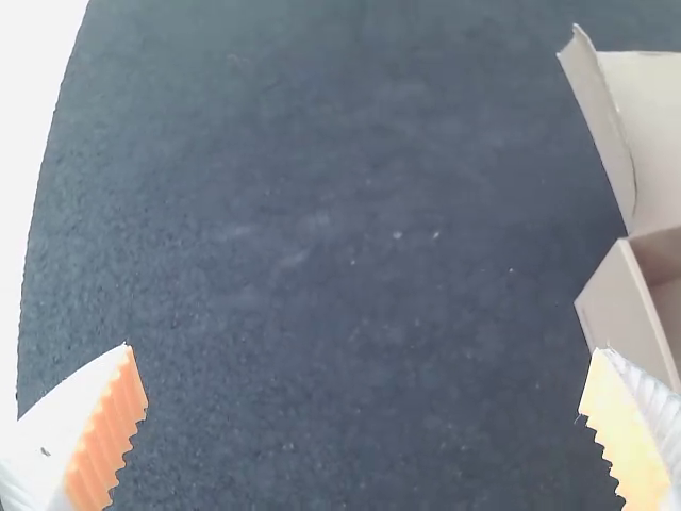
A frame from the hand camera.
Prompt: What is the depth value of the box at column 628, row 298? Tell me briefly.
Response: Maybe 0.30 meters.

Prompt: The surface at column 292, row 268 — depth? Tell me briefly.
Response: The camera is 0.38 meters from the surface at column 292, row 268.

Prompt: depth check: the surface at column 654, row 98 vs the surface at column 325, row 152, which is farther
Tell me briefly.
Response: The surface at column 325, row 152 sits farther back.

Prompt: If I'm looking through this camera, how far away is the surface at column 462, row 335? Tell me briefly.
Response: Close to 0.36 meters.

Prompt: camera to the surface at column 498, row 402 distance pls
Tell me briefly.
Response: I'd estimate 0.34 meters.

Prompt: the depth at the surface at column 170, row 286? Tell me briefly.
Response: Depth: 0.38 meters.

